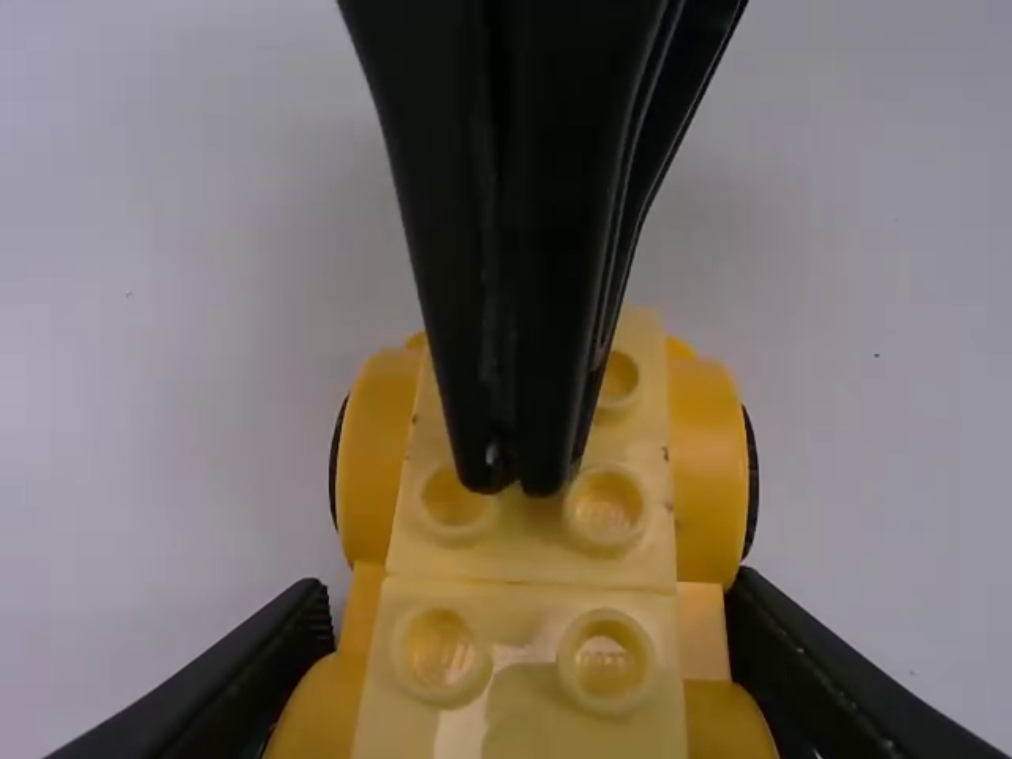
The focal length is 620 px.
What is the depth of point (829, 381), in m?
0.12
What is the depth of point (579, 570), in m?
0.06
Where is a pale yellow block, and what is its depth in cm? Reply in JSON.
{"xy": [465, 679], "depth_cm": 5.9}
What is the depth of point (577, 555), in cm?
6.5
